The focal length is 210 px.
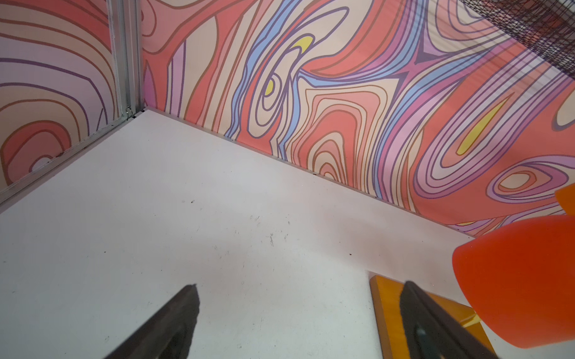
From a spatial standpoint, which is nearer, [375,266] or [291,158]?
[375,266]

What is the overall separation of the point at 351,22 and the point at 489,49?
0.270 meters

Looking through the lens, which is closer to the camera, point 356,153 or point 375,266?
point 375,266

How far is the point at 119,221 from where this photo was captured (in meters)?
0.282

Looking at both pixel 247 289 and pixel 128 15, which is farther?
pixel 128 15

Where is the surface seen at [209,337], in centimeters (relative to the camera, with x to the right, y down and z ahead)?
(-8.5, 16.1, 23.4)

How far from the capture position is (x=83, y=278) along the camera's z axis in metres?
0.230

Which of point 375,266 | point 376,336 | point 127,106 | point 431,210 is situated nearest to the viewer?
point 376,336

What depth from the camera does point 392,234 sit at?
1.579 ft

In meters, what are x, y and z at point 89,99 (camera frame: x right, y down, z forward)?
(-0.347, -0.132, 0.379)

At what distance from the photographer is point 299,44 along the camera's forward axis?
40.2 centimetres

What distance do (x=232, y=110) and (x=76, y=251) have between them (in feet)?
1.131

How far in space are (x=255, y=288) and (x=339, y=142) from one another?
0.361 m

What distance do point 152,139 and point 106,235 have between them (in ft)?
0.633

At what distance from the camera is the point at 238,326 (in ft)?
0.823

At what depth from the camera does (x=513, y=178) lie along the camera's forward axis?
1.785ft

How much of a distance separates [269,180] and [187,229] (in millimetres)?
186

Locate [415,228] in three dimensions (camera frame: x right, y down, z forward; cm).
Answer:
(33.0, 11.8, 53.5)

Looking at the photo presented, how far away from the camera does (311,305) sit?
299 millimetres

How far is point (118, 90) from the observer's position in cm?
43.5

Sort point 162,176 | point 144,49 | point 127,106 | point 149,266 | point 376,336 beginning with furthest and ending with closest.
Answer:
1. point 127,106
2. point 144,49
3. point 162,176
4. point 376,336
5. point 149,266

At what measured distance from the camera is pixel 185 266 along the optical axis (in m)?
0.274

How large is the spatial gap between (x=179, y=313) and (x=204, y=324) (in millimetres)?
193
